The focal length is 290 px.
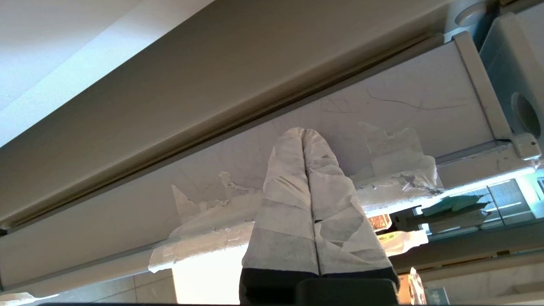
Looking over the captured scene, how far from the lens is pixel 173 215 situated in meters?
0.21

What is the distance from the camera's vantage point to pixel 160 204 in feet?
0.69

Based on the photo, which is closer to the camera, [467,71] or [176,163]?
[467,71]

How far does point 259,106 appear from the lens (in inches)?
6.78

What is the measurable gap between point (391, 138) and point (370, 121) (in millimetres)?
14

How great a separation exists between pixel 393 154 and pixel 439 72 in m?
0.05

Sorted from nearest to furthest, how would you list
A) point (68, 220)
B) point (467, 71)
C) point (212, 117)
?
point (467, 71) → point (212, 117) → point (68, 220)

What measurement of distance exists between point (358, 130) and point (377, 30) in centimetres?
5.0

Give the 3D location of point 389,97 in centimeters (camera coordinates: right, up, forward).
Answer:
(6.1, 2.9, 15.2)

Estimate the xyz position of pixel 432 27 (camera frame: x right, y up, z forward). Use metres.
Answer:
(0.077, 0.061, 0.141)

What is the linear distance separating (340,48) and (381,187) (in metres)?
0.07

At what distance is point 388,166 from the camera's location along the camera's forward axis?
152mm

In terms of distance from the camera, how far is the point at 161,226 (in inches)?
8.33

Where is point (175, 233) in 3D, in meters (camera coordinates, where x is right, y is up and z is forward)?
(-0.068, -0.056, 0.205)

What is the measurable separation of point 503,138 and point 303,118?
9.8 centimetres

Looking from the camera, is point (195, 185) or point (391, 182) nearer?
point (391, 182)

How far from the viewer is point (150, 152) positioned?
0.661ft

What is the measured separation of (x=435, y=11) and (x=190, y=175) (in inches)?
6.57

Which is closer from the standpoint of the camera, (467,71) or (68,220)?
(467,71)

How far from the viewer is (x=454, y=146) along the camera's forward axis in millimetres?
143

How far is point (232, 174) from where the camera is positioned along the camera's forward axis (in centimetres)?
18.7

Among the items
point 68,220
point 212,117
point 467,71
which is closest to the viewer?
point 467,71

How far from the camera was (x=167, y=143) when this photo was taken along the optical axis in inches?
7.63
